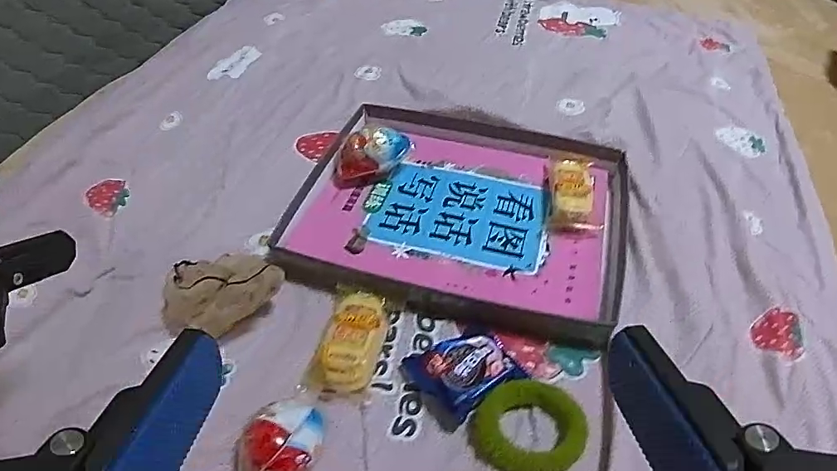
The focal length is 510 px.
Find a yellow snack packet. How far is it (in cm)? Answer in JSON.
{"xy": [350, 338], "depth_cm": 36.4}
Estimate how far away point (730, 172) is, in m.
0.52
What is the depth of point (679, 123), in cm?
58.3
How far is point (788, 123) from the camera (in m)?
0.60
